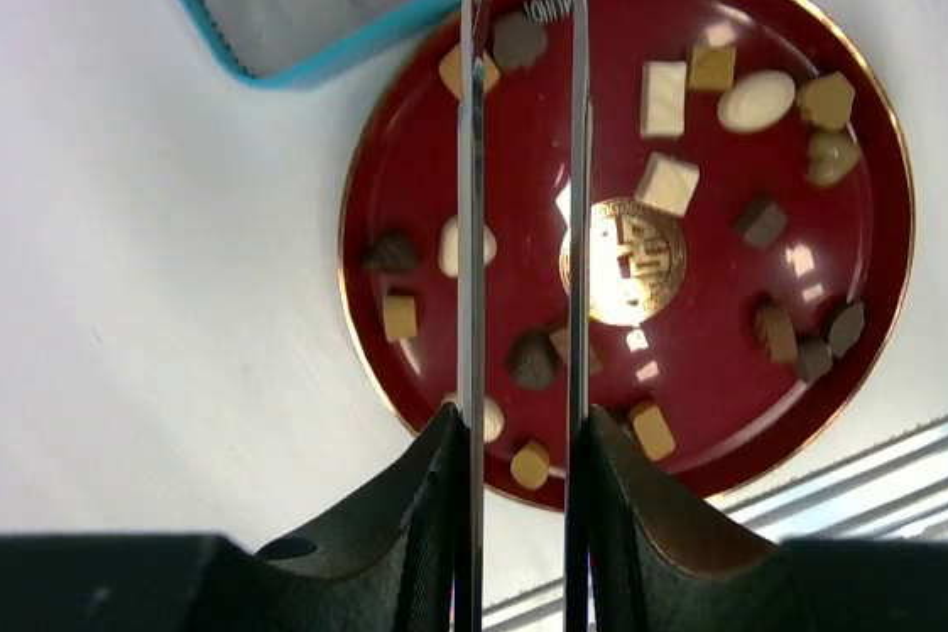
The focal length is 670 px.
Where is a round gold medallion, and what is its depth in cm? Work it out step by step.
Pixel: (634, 247)
Endpoints: (637, 205), (637, 323)
Size in the image = 323 - 205 = 118 px
Actual size ≈ 6.7 cm
Distance from the camera = focal length × actual size / size in the image = 670 × 6.7 / 118 = 38.0 cm
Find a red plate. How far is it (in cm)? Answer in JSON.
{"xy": [740, 413], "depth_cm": 40.2}
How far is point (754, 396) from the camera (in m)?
0.399
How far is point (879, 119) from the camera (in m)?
0.331
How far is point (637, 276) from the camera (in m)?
0.373
